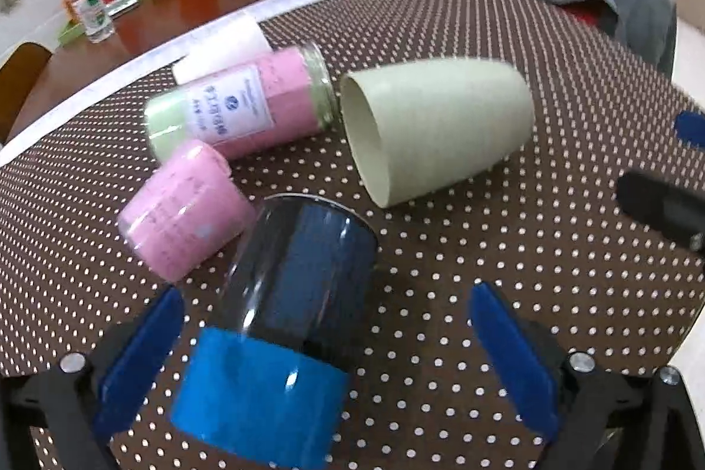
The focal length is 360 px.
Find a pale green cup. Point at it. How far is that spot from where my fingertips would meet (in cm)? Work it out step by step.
Where the fingertips would meet: at (324, 279), depth ≈ 13.1 cm
Pale green cup: at (434, 127), depth ≈ 17.3 cm
Forward = object depth - fingertip depth = 17.3 - 13.1 = 4.2 cm
Right of the fingertips ≈ 5.5 cm
Down from the fingertips ≈ -6.3 cm
Total distance = √(forward² + right² + down²) = √(4.2² + 5.5² + (-6.3)²) = 9.4 cm
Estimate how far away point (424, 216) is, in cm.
21.3
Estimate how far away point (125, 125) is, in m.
0.354
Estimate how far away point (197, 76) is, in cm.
28.9
